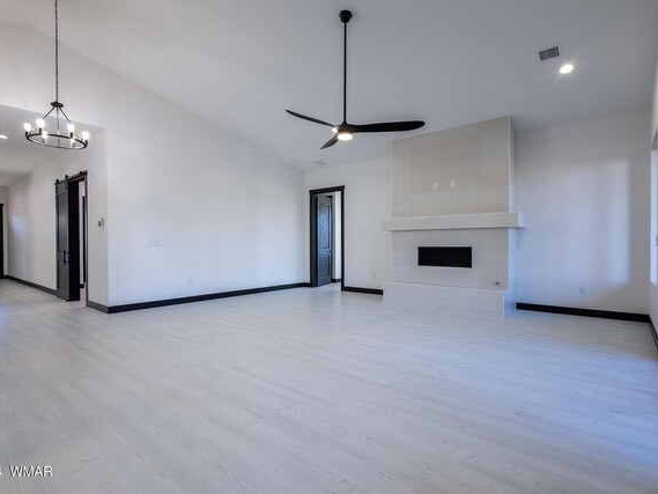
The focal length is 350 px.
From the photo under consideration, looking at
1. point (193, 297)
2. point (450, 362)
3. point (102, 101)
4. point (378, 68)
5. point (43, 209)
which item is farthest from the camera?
point (43, 209)

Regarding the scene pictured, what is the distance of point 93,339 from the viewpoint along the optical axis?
15.0ft

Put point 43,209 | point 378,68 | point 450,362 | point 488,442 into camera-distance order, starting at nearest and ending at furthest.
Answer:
point 488,442, point 450,362, point 378,68, point 43,209

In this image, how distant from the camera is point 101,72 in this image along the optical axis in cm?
602

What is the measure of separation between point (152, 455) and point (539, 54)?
561 cm

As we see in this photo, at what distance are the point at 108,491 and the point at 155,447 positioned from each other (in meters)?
0.39

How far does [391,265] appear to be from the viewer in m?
7.49

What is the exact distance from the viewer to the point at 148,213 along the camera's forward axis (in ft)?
21.5

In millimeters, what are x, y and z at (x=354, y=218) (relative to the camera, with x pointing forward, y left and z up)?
(8632, -623, 706)

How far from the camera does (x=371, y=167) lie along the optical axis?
8272mm

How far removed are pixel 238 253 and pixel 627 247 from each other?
7161mm

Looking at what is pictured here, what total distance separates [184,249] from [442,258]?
5046mm

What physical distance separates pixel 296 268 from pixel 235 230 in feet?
7.18

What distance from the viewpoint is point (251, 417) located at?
253cm

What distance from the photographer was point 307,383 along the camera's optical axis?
10.2 ft

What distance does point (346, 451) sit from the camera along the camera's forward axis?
6.89ft

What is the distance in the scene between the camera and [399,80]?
17.2 feet

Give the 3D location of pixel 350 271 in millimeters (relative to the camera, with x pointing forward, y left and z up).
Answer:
(8733, -544, -602)

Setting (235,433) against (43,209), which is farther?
(43,209)

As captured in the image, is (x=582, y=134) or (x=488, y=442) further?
(x=582, y=134)

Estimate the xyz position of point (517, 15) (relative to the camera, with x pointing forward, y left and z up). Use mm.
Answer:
(3817, -2040, 2503)

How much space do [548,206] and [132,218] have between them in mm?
7353

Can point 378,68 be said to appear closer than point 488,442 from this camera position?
No
